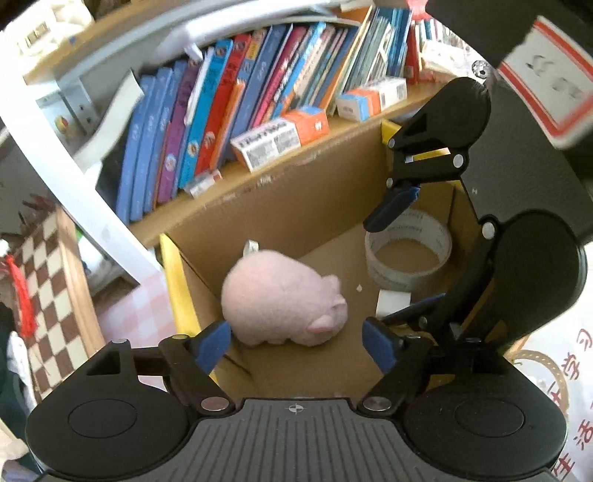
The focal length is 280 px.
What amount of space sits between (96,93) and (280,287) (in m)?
0.52

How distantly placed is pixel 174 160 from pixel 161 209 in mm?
78

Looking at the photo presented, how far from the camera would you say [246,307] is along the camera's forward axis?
0.691ft

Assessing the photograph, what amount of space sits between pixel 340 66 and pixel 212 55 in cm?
21.4

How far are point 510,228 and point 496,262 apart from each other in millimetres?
15

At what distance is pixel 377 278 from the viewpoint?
0.24 m

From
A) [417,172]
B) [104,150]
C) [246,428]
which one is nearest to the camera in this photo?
[246,428]

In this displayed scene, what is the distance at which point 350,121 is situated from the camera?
41.4 cm

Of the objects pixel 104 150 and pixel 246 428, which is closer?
pixel 246 428

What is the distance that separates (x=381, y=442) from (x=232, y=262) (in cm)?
23.6

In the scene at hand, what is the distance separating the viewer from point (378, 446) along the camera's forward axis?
0.144ft

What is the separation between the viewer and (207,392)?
6.4cm

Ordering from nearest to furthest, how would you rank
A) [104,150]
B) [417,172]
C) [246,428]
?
1. [246,428]
2. [417,172]
3. [104,150]

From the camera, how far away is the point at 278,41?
0.32m

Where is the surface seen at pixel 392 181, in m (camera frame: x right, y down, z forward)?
(0.061, -0.047, 0.165)

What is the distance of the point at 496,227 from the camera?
9.3 cm

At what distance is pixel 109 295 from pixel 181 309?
32.1cm

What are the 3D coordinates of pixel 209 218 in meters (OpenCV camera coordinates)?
(-0.075, -0.031, 0.226)

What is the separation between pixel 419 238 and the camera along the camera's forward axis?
271mm

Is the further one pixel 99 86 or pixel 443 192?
pixel 99 86

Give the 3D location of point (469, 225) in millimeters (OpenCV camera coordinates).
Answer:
(148, -26, 204)

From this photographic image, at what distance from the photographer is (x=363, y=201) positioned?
29.3 cm

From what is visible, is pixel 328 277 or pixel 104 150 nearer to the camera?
pixel 328 277
